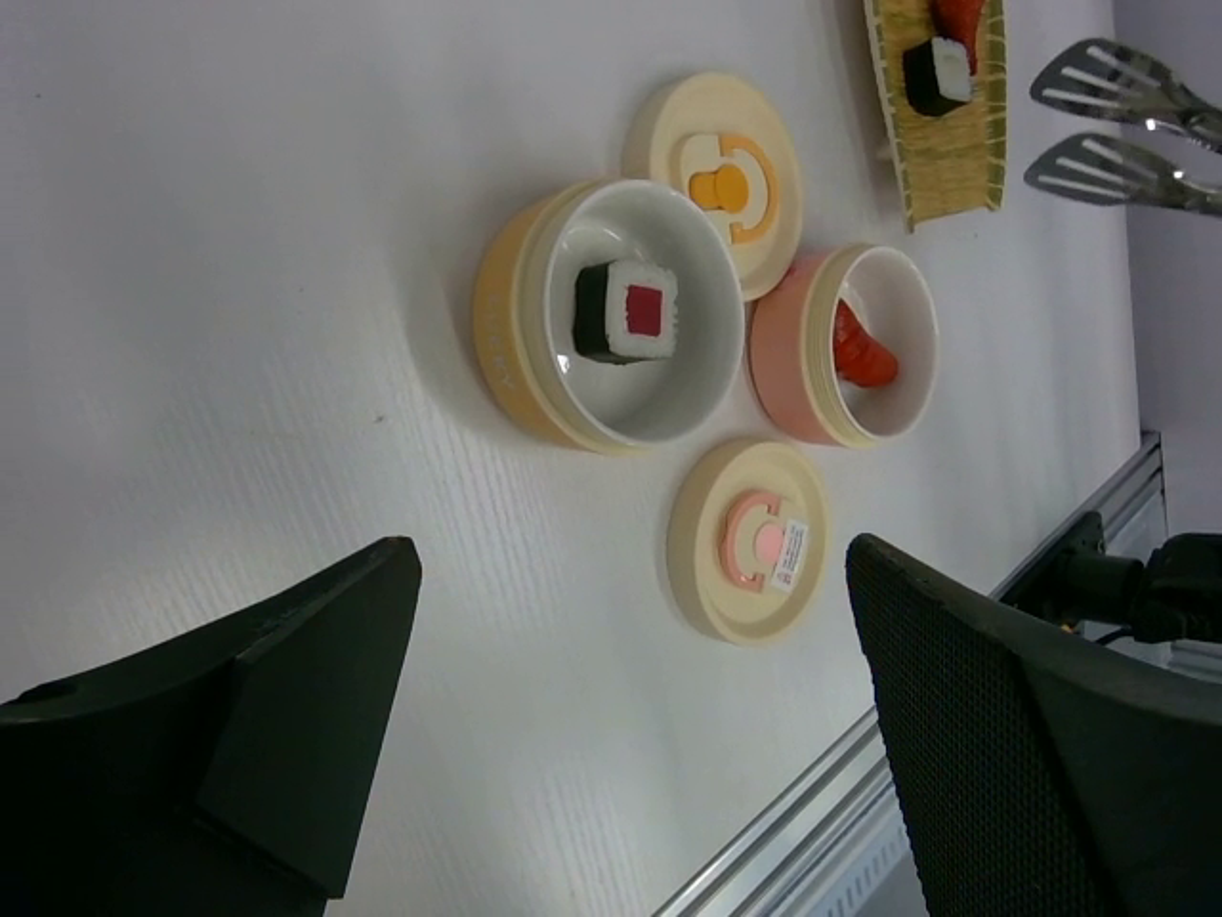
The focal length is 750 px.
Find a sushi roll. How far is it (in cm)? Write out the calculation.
Pixel: (625, 319)
Edge pixels: (625, 260), (625, 363)
Apparent size = 363 − 260 = 103 px
Real size ≈ 4.3 cm
Distance = focal length × real size ÷ apparent size = 750 × 4.3 ÷ 103 = 31.3 cm
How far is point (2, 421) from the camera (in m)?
0.218
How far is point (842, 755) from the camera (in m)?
0.505
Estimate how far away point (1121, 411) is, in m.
0.805
